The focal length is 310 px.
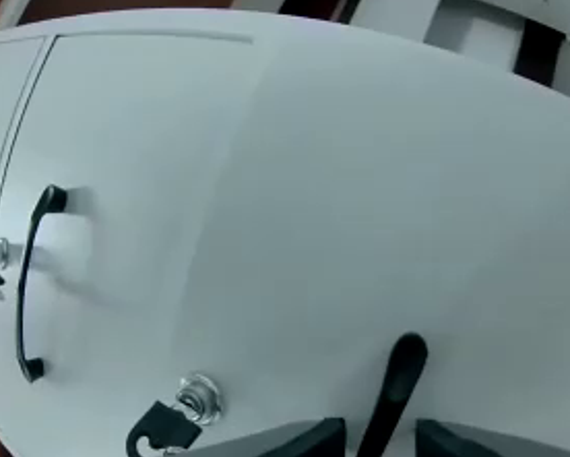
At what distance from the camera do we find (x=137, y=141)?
0.489 feet

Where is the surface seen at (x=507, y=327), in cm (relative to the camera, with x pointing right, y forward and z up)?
(7.5, 8.5, -3.4)

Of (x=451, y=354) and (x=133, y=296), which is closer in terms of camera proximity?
(x=451, y=354)

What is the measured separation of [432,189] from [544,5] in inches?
26.99

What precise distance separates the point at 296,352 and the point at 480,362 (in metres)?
0.07

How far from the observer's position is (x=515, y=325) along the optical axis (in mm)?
84

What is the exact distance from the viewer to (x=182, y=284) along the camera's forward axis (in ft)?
0.43

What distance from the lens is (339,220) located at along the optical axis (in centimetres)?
11.0

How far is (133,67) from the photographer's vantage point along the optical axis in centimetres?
15.7

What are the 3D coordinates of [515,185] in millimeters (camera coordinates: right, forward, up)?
(78, 89, 17)

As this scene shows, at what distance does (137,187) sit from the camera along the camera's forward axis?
14.6 cm

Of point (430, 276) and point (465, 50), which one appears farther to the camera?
point (465, 50)

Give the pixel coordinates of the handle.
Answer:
(389,402)

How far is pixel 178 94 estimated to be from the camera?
143 mm

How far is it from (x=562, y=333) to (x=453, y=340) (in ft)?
0.14

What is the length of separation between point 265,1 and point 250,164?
0.71 m

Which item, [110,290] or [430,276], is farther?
[110,290]

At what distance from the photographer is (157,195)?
141 millimetres
